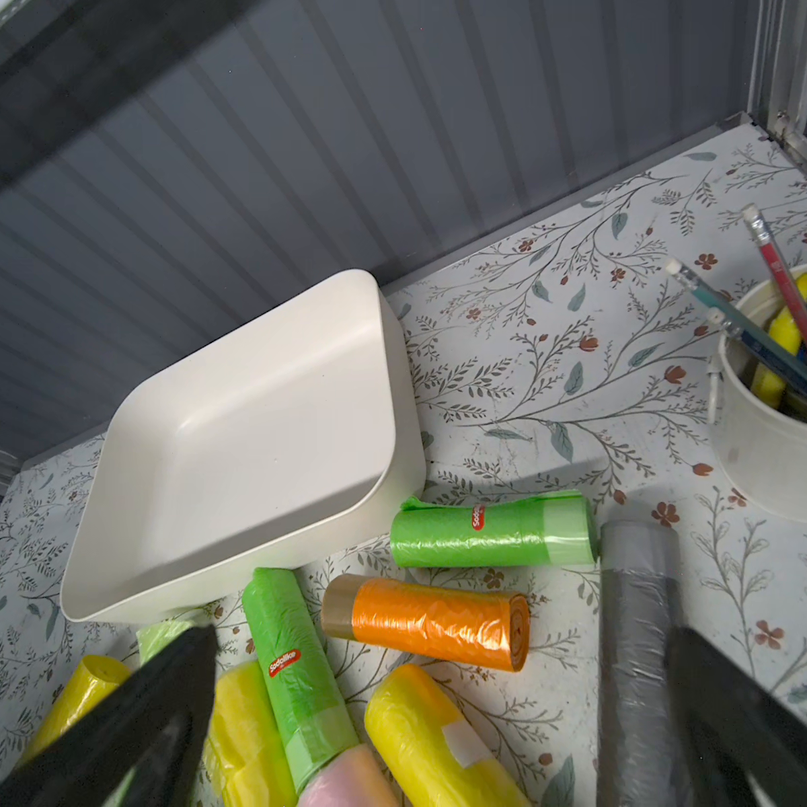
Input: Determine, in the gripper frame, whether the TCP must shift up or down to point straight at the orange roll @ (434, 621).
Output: down
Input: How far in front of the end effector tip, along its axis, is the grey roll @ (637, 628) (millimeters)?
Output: 111 mm
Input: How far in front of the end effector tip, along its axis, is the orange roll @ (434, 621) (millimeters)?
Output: 142 mm
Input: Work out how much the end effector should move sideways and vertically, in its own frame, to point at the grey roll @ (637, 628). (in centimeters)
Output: right 10.7 cm, then down 13.5 cm
